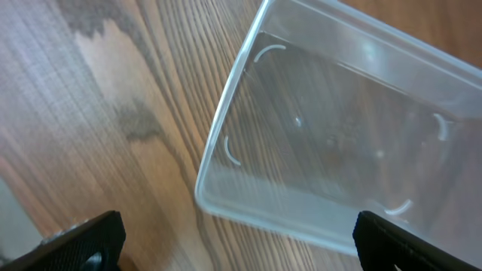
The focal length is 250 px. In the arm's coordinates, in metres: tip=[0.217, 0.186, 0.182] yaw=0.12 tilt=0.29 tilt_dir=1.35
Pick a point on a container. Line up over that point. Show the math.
Container: at (345, 134)
Going straight down, the gripper lands at: (224, 134)
Offset right in the image ≈ 0.152 m
Offset up in the image ≈ -0.001 m
Image right, in the arm's axes = (cos(yaw), sin(yaw)) = (cos(0.12), sin(0.12)) = (0.993, 0.120)
Image up, in the arm's axes = (-sin(yaw), cos(yaw)) = (-0.120, 0.993)
Move = offset right × image right + offset up × image up = 0.152 × (0.993, 0.120) + (-0.001) × (-0.120, 0.993) = (0.151, 0.017) m
Goal = tip + move = (0.217, 0.186) + (0.151, 0.017) = (0.368, 0.203) m
Length of the move = √(0.151² + 0.017²) = 0.152 m
Lined up to begin with (within 0.02 m)? 0.152 ≥ 0.02, so no
